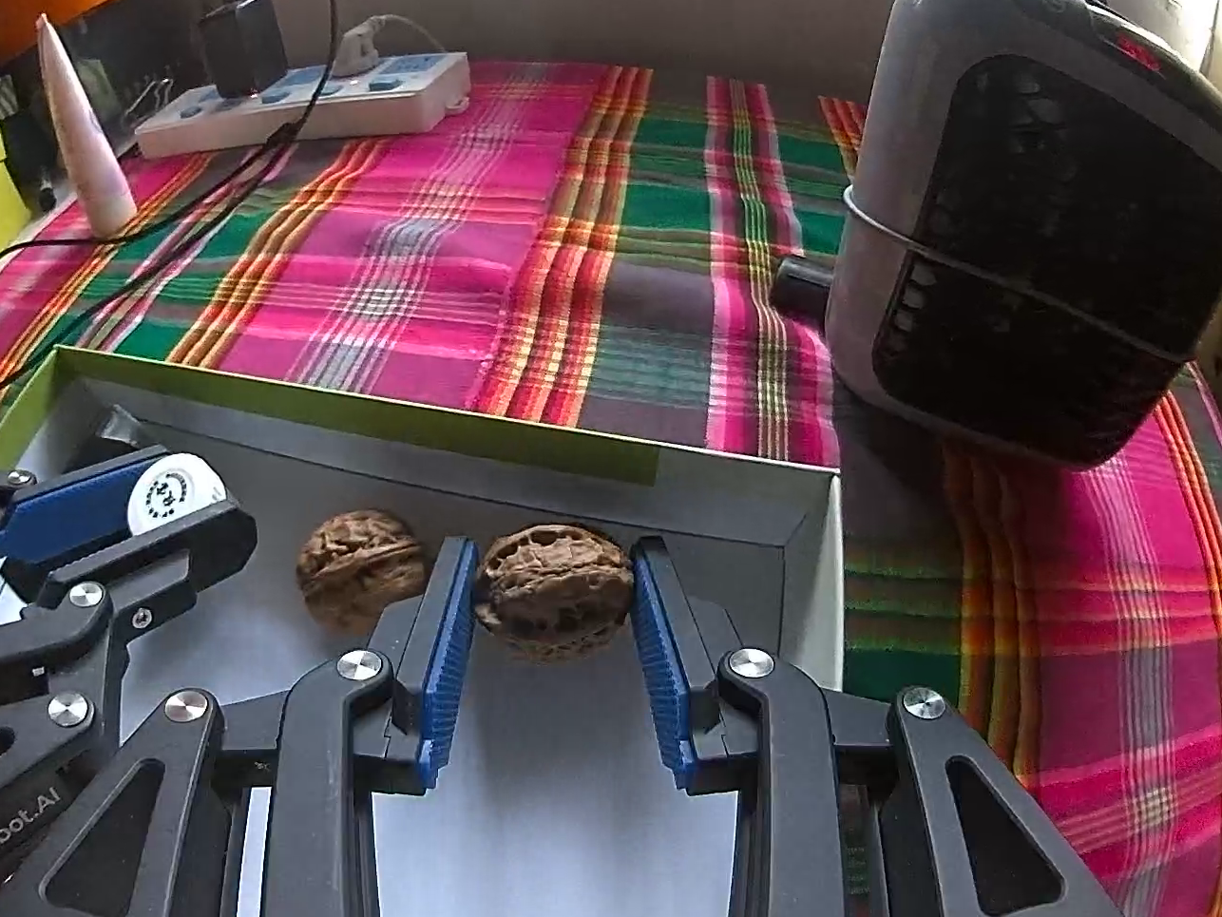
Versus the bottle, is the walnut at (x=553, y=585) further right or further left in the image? right
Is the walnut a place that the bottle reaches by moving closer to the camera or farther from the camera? closer
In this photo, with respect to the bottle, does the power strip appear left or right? right
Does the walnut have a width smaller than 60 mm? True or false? True
